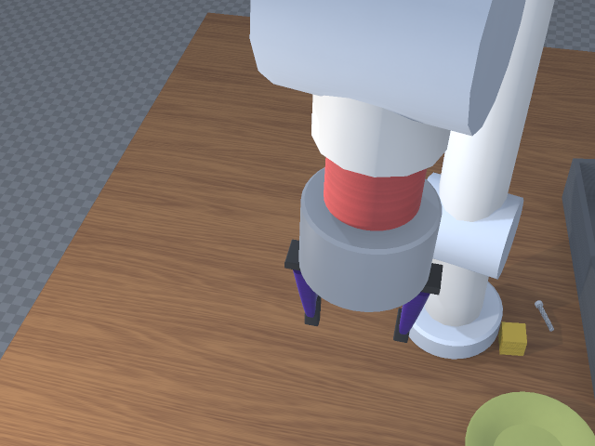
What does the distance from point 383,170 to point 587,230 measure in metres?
0.670

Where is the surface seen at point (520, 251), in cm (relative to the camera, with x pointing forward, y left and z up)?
(104.2, -29.7, -3.8)

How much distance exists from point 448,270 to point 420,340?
0.117m

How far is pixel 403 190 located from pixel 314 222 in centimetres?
5.3

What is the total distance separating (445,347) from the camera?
91.4cm

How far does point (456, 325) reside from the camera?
3.023 ft

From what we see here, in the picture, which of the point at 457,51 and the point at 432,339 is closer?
the point at 457,51

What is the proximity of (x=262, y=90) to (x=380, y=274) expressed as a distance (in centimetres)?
92.8

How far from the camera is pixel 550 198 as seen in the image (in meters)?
1.105

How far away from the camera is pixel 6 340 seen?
1794mm

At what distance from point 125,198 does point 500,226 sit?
0.581 m

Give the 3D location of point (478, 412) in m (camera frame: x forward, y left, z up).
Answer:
(0.862, -0.200, -0.209)

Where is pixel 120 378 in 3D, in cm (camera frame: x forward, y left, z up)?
(93.7, 21.3, -18.7)

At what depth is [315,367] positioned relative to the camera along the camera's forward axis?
93.4 centimetres

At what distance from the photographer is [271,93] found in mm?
1299

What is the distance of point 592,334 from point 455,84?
69.1 centimetres

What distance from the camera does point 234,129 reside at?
124.1cm

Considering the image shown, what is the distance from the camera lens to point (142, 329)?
0.985m

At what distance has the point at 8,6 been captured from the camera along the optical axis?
9.143 feet

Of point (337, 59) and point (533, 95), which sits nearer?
point (337, 59)

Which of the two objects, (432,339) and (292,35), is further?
(432,339)

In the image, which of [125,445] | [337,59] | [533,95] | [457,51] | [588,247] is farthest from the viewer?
[533,95]

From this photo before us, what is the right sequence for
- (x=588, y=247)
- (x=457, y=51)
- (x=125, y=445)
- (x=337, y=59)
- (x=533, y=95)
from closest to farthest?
(x=457, y=51) < (x=337, y=59) < (x=125, y=445) < (x=588, y=247) < (x=533, y=95)
